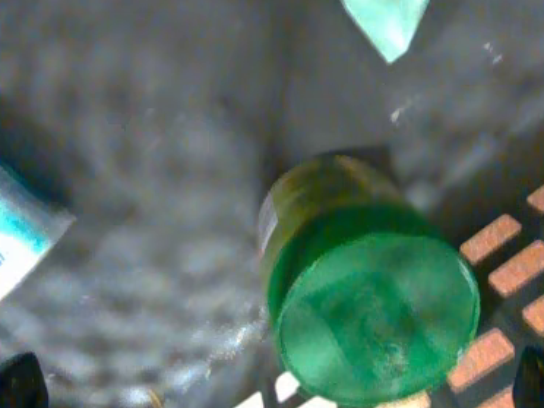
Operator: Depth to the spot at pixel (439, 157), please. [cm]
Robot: 22.0 cm.
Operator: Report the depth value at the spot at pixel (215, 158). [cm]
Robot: 21.2 cm.
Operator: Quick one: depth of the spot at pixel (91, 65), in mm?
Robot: 194 mm.
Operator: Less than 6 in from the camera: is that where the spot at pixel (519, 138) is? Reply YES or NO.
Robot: NO.
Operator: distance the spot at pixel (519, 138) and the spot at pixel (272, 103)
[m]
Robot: 0.116 m.
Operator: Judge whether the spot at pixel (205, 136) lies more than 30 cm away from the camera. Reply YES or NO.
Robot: NO.
